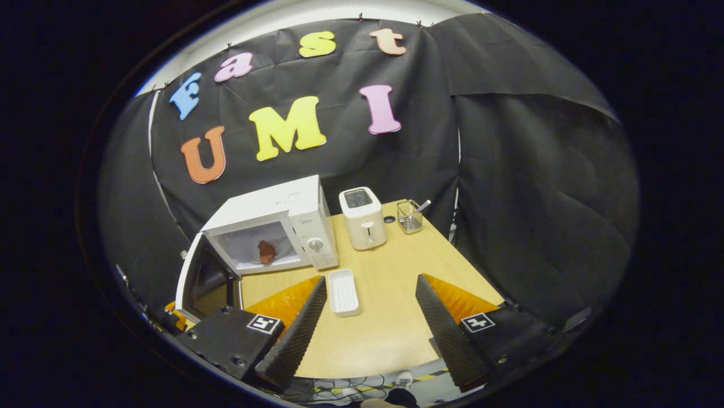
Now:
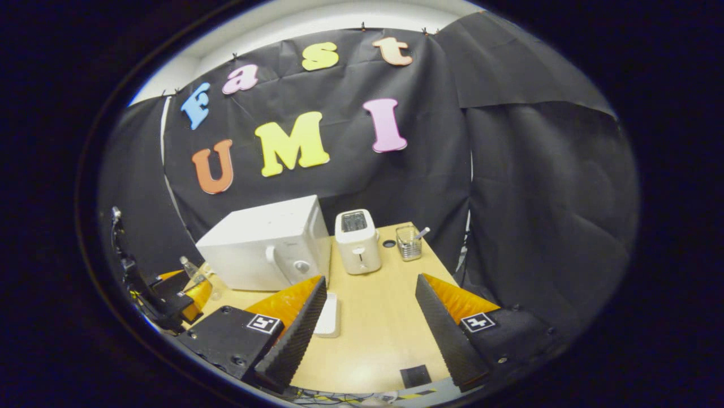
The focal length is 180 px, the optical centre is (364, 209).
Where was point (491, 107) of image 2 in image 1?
[479, 96]
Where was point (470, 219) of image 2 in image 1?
[458, 197]
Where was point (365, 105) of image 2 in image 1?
[361, 91]
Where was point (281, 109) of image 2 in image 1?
[276, 94]
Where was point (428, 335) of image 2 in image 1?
hidden
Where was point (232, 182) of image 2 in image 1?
[224, 169]
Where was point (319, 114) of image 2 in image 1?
[315, 98]
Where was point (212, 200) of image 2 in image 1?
[203, 189]
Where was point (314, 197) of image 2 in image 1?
[316, 177]
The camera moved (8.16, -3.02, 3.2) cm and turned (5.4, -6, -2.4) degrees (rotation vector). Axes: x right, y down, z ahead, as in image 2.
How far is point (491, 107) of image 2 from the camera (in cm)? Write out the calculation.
Same point in image 1: (479, 96)
Lens distortion: too large to triangulate
Depth ≈ 52.8 cm
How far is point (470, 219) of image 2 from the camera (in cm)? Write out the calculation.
Same point in image 1: (458, 197)
Lens distortion: too large to triangulate
Depth ≈ 98.2 cm
